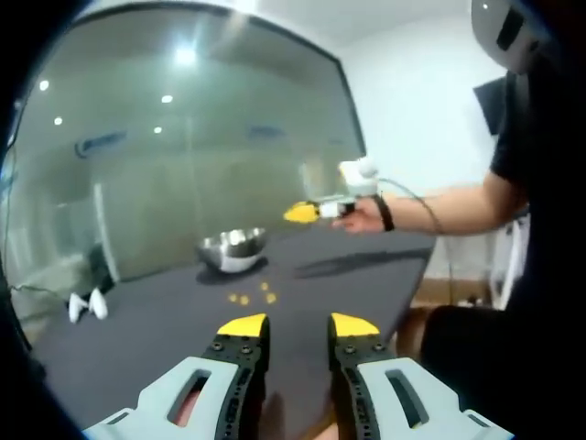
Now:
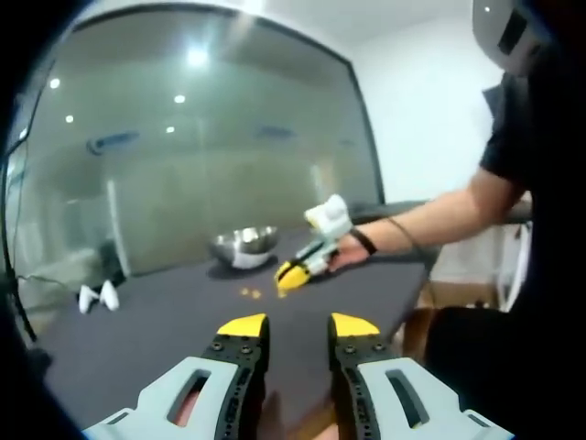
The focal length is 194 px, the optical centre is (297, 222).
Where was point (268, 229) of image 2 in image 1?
[256, 231]
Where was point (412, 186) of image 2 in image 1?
[402, 184]
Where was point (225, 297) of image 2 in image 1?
[215, 302]
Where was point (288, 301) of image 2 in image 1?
[280, 304]
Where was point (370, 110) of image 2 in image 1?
[360, 109]
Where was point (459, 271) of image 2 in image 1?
[451, 269]
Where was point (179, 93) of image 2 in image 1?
[166, 93]
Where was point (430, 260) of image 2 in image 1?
[427, 258]
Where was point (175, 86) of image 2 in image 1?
[163, 86]
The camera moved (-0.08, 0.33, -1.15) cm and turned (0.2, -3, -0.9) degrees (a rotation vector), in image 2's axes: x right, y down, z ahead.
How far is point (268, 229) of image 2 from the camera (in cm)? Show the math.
Match in image 1: (256, 231)
Lens distortion: small
With the camera's turn undone = (256, 231) rotated by (-0.2, 3, 0.9) degrees = (266, 231)
Parallax in x = 266 − 268 = -2 px, too small to triangulate
Depth by eye ≈ 58.6 cm
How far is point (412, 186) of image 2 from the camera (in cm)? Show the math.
Match in image 1: (402, 184)
Lens distortion: too large to triangulate
Depth by eye ≈ 140.2 cm
